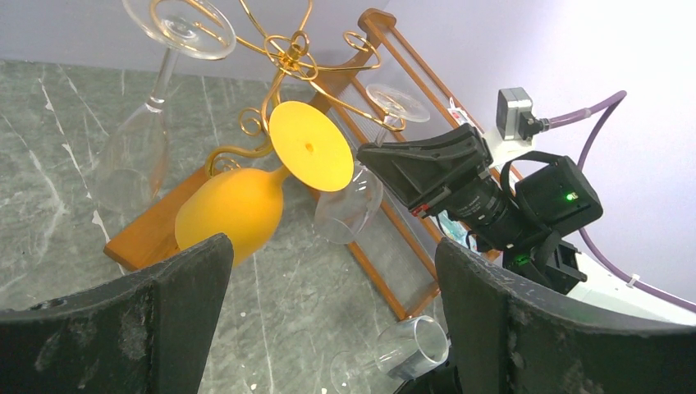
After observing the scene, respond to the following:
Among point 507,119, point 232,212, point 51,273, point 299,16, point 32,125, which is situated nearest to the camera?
point 232,212

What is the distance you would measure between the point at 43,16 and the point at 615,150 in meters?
0.93

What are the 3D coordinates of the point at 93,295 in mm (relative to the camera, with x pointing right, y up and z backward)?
(-60, -23, -83)

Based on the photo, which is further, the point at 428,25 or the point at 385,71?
the point at 385,71

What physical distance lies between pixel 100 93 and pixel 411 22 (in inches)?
25.68

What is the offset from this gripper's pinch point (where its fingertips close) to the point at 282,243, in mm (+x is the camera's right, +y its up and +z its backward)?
(-105, -59, -463)

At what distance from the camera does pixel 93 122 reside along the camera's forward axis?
529 mm

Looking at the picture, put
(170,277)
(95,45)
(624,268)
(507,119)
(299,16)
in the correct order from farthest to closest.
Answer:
1. (299,16)
2. (624,268)
3. (95,45)
4. (507,119)
5. (170,277)

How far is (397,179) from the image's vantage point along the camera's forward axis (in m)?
0.38

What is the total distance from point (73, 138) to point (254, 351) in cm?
39.5

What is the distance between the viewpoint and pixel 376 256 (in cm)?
72.1

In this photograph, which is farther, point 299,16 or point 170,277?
point 299,16

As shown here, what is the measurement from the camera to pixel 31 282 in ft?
1.24

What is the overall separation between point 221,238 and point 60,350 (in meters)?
0.08

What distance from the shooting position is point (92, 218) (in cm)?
45.2

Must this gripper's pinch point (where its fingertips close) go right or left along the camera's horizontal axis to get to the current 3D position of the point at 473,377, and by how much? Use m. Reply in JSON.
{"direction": "right", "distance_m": 0.043}

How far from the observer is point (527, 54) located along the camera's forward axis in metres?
0.69

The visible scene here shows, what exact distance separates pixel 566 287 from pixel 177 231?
41.0cm

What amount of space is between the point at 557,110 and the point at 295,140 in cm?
62.5

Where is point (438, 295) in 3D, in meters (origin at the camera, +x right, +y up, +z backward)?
(0.201, -0.210, -0.777)

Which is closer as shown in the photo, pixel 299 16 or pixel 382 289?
pixel 382 289

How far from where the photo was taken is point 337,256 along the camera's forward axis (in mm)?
668

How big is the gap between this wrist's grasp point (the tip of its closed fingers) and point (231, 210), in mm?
170

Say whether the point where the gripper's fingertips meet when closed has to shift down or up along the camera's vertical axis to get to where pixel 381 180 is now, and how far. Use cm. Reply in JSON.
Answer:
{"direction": "up", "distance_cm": 3.7}

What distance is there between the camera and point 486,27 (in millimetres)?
726

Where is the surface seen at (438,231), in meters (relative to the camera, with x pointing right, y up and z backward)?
(0.163, -0.058, -0.629)

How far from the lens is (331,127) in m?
0.28
